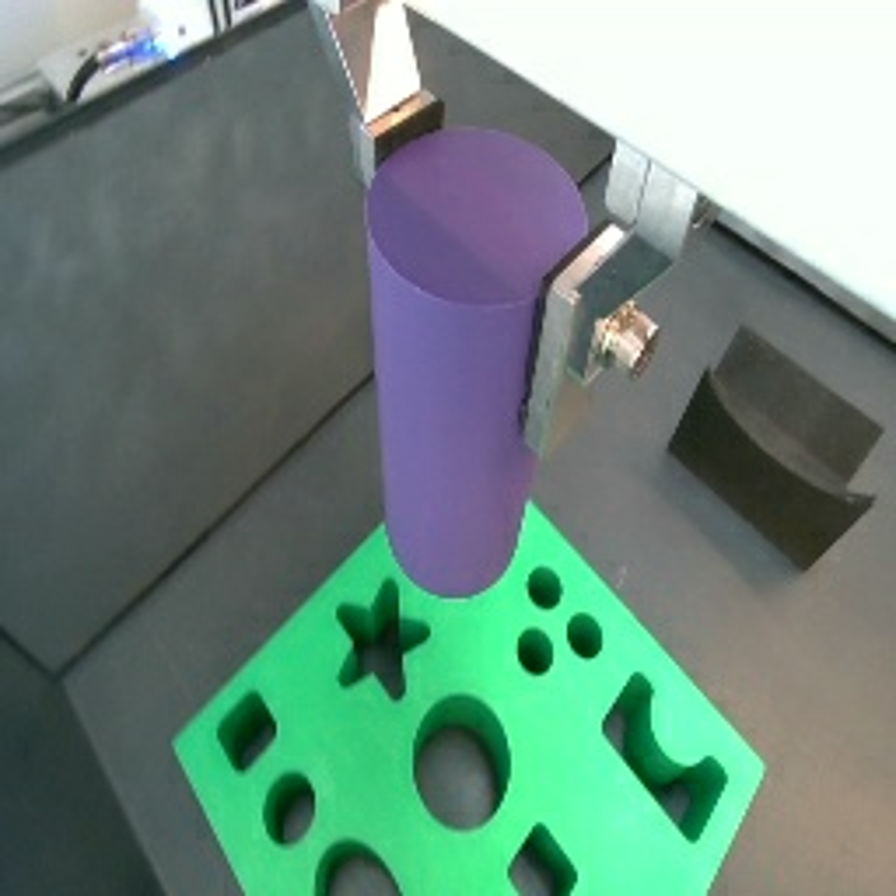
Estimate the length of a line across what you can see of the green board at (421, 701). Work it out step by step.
True size ~ 28.1 cm
Opposite edges: (211, 701), (708, 701)
Apparent size = 708 - 211 = 497 px
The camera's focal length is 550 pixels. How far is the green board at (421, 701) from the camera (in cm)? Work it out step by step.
Distance from the camera = focal length * true size / apparent size = 550 * 28.1 / 497 = 31.1 cm
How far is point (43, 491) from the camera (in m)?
0.341
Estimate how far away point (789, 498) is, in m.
0.385
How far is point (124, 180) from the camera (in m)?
0.355
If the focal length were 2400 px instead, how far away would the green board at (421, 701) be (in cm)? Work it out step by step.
Distance from the camera = focal length * true size / apparent size = 2400 * 28.1 / 497 = 135.7 cm
